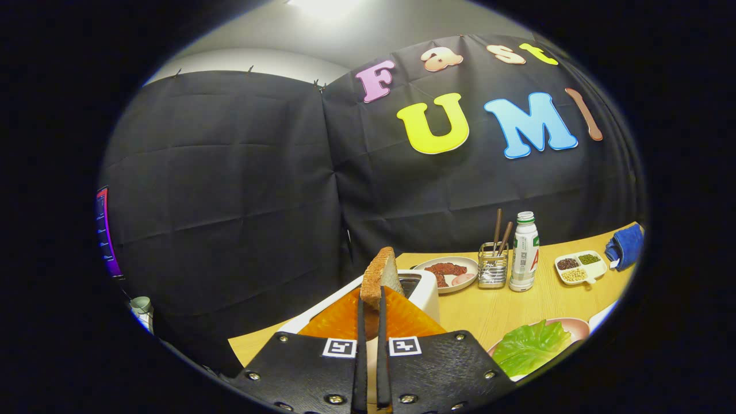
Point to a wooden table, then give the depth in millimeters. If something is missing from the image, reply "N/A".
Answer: (494, 310), 283 mm
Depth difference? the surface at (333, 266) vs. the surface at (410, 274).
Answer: 781 mm.
